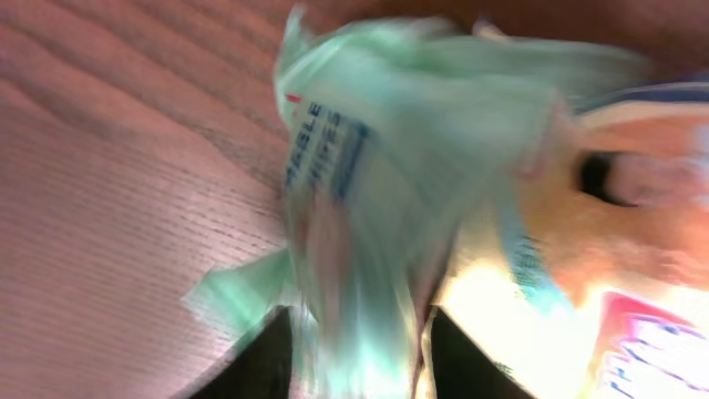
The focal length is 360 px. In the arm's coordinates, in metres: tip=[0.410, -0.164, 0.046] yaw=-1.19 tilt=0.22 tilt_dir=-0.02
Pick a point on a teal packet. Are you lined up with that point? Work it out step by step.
Teal packet: at (390, 182)
Spot straight below the gripper: (343, 250)
Gap right in the image: about 0.011 m
Gap up in the image: about 0.036 m
Image right, in the arm's axes = (cos(yaw), sin(yaw)) = (cos(-1.19), sin(-1.19)) = (0.372, -0.928)
Image up, in the arm's axes = (-sin(yaw), cos(yaw)) = (0.928, 0.372)
Move = gap right * image right + gap up * image up = 0.011 * (0.372, -0.928) + 0.036 * (0.928, 0.372) = (0.037, 0.003) m
New position = tip + move = (0.410, -0.164) + (0.037, 0.003) = (0.447, -0.161) m
Length of the move = sqrt(0.037^2 + 0.003^2) = 0.037 m
Lined up (within 0.02 m)? 0.037 >= 0.02, so no
